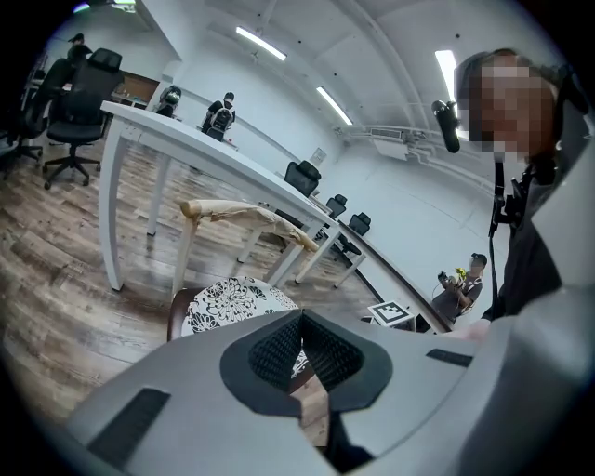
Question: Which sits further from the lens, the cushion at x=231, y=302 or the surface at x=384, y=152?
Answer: surface at x=384, y=152

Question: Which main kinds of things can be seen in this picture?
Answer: Tables, chairs, people, ceiling lights, a gripper

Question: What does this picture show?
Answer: A fisheye view past a grey and black gripper shows a chair with a patterned seat beside a white table, with several people and office chairs around the room.

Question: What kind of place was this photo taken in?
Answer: It was taken in an office-like room with white walls and a wood-look floor.

